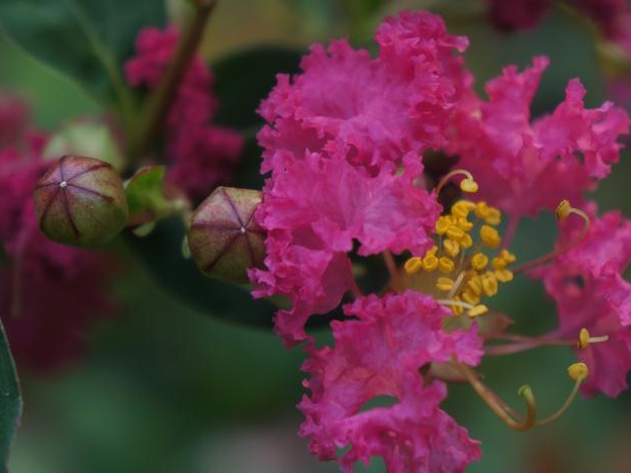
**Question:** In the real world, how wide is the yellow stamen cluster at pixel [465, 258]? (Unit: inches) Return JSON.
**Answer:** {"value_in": 0.3}

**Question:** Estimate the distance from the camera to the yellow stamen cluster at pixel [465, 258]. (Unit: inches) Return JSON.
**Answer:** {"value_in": 5.7}

